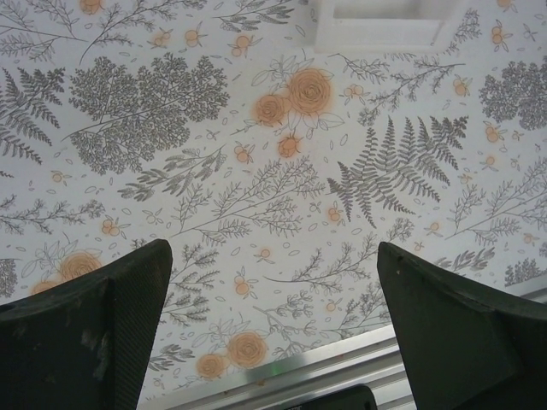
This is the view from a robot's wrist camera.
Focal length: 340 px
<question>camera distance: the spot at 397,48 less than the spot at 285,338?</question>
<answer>yes</answer>
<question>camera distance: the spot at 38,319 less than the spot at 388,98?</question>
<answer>yes</answer>
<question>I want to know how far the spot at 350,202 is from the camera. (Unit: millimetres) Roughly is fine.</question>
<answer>roughly 337 millimetres</answer>
